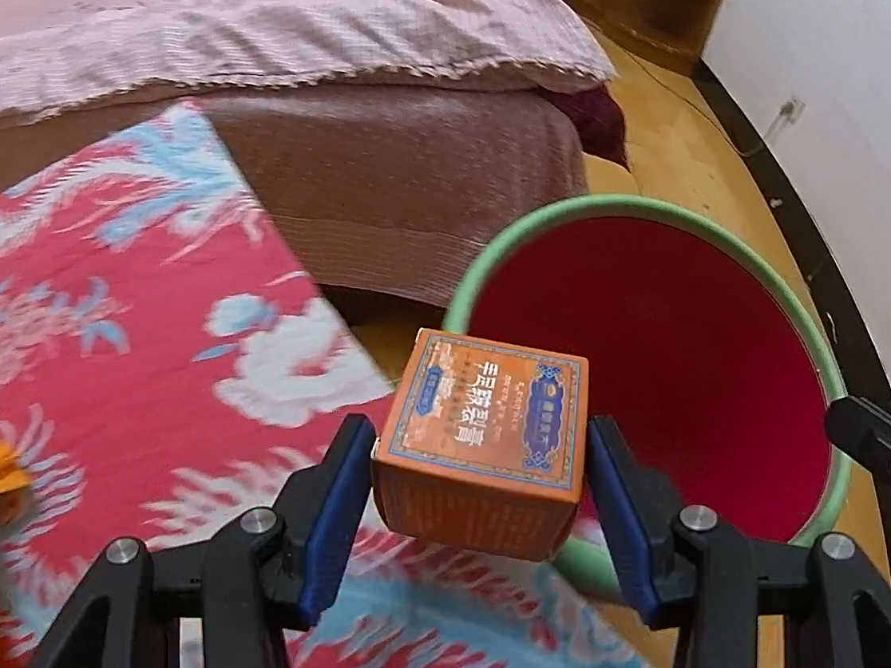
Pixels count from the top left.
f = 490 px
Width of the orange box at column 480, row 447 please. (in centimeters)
Approximately 4.5 cm.
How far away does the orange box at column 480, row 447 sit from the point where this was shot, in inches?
Approximately 4.1 in.
